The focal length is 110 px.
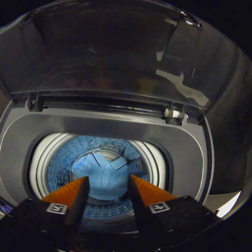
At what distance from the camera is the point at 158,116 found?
16.7 cm

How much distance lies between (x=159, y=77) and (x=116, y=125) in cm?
9.3

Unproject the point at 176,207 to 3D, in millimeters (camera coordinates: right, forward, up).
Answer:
(41, 59, -68)

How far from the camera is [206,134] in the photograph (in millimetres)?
158

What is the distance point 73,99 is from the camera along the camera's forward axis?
0.513ft

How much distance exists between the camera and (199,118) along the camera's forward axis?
17.4cm

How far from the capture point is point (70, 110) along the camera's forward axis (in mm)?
143

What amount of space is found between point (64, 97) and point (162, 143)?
18.6cm

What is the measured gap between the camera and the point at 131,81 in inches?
5.12

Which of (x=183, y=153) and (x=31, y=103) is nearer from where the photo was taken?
(x=31, y=103)

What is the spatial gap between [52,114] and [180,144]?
204 millimetres

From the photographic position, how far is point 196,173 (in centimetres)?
14.0

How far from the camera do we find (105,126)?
0.158 metres

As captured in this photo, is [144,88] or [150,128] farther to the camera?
[150,128]

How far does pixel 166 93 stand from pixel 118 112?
73mm

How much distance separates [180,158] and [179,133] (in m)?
0.058

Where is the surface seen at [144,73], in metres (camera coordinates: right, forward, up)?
(0.023, 0.121, 0.071)

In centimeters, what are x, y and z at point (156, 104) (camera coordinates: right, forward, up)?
(4.5, 16.2, 3.7)

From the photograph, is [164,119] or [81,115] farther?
[164,119]

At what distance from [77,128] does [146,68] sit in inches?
5.35

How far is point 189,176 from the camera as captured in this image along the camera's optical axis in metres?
0.152
